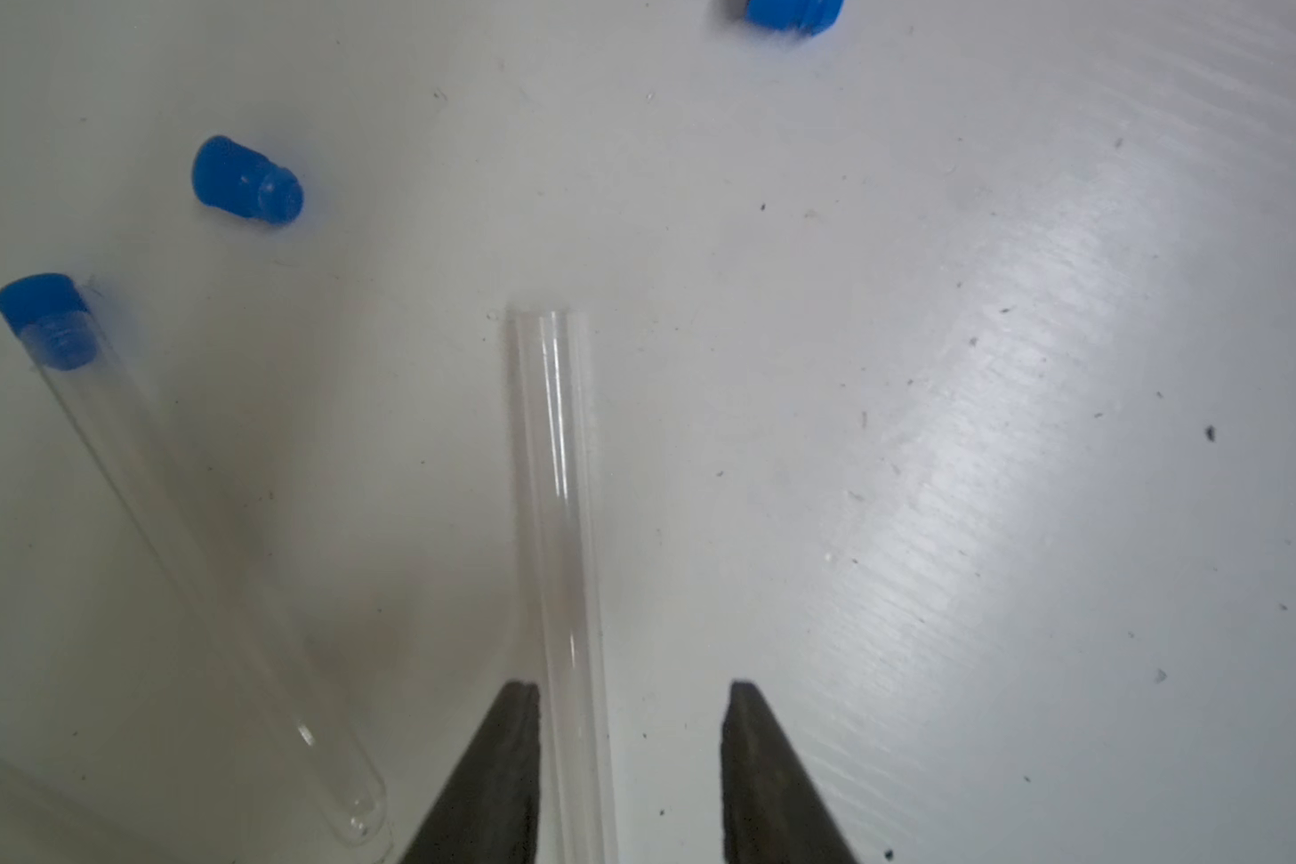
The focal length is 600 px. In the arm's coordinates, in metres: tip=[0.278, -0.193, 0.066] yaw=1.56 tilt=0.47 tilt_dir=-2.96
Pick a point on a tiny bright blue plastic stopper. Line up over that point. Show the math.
Tiny bright blue plastic stopper: at (43, 302)
Where the gripper would land: (653, 586)
Gap right in the picture ≈ -0.154 m
Gap up in the picture ≈ 0.068 m
Picture right, in the arm's axes = (cos(yaw), sin(yaw)) = (cos(1.56), sin(1.56)) = (0.011, 1.000)
Picture up, in the arm's axes = (-sin(yaw), cos(yaw)) = (-1.000, 0.011)
Move = gap right · picture right + gap up · picture up = -0.154 · (0.011, 1.000) + 0.068 · (-1.000, 0.011) = (-0.070, -0.153) m
New position = tip + move = (0.278, -0.193) + (-0.070, -0.153) = (0.208, -0.346) m
Length of the move = √((-0.070)² + (-0.153)²) = 0.168 m
Lined up before moving (within 0.02 m)? 0.168 ≥ 0.02, so no
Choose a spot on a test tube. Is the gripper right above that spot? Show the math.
Test tube: at (191, 536)
Where the gripper would land: (653, 586)
Gap right in the picture ≈ -0.126 m
Gap up in the picture ≈ 0.010 m
Picture right, in the arm's axes = (cos(yaw), sin(yaw)) = (cos(1.56), sin(1.56)) = (0.011, 1.000)
Picture up, in the arm's axes = (-sin(yaw), cos(yaw)) = (-1.000, 0.011)
Move = gap right · picture right + gap up · picture up = -0.126 · (0.011, 1.000) + 0.010 · (-1.000, 0.011) = (-0.011, -0.126) m
New position = tip + move = (0.278, -0.193) + (-0.011, -0.126) = (0.267, -0.319) m
Length of the move = √((-0.011)² + (-0.126)²) = 0.126 m
Lined up (within 0.02 m)? 0.126 ≥ 0.02, so no
